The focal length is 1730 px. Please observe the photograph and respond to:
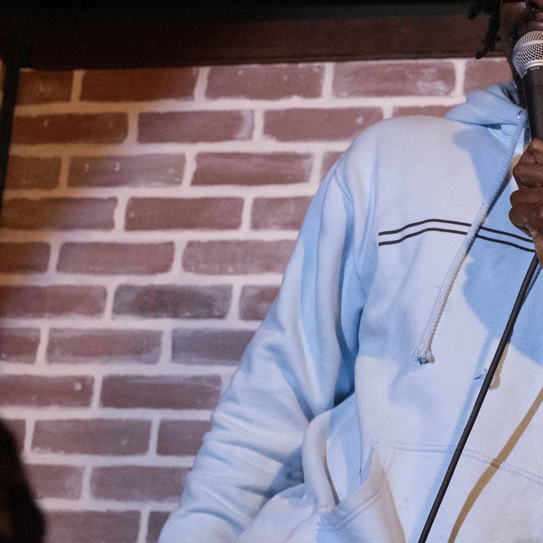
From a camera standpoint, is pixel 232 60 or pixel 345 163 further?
pixel 232 60

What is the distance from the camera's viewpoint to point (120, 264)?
391 cm

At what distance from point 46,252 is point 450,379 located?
178cm

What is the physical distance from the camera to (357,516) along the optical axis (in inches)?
89.1

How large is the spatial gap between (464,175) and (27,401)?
162 cm

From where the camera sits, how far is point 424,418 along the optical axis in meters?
2.34

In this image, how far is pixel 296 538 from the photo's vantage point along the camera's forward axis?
2323 mm

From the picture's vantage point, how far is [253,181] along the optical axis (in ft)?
12.7

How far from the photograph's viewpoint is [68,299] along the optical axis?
3924mm

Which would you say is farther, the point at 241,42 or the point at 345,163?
the point at 241,42

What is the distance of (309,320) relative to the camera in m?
2.60

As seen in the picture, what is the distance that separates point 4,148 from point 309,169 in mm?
741

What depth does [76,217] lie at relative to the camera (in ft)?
13.0

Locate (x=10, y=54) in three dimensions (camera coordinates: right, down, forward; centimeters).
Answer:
(-61, -51, 409)

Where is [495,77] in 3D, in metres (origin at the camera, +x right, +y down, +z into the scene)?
(0.49, -0.42, 3.78)

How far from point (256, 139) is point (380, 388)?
1564mm

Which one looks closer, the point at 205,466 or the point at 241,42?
the point at 205,466

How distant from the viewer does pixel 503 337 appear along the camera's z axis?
2330 mm

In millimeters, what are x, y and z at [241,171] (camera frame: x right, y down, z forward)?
(-68, -224, 3889)

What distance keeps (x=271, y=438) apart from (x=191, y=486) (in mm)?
139

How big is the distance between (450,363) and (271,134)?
159cm
